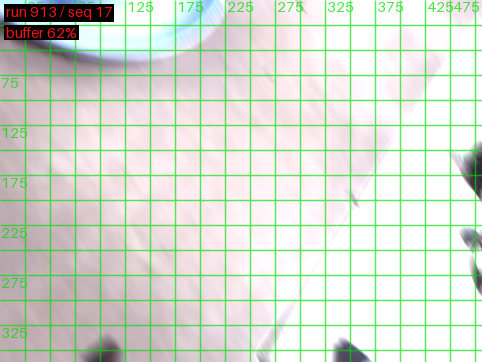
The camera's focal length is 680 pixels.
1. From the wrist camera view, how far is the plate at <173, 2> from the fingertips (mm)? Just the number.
369
